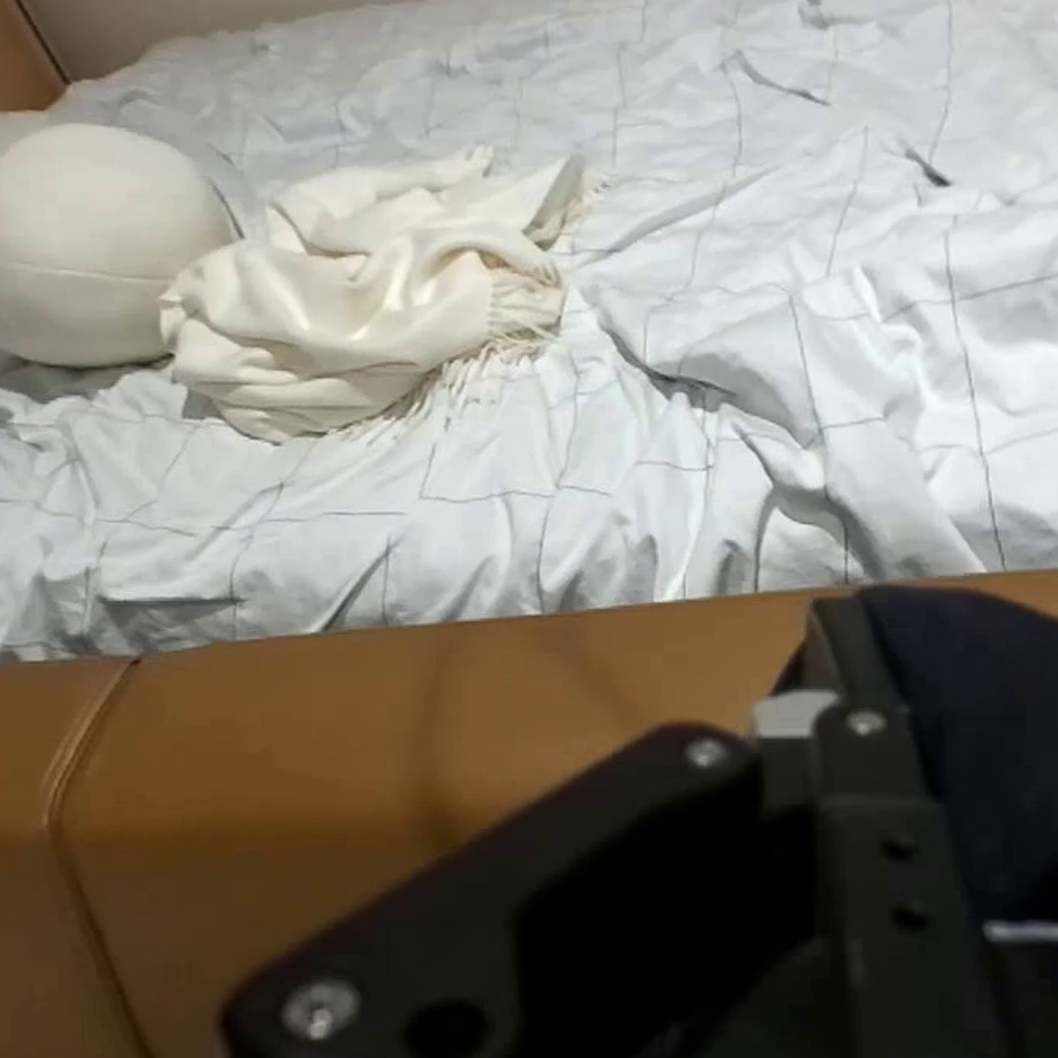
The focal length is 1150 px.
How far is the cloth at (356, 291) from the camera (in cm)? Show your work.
True size ~ 47.6 cm
Endpoints: (175, 352), (564, 223)
Size in pixels = sqrt((564 - 175)**2 + (352 - 223)**2) = 410 px
Depth = focal length * true size / size in pixels = 1150 * 47.6 / 410 = 133.5 cm
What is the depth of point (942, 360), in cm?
101.3
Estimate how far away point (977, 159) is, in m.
1.257
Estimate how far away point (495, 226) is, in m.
1.315
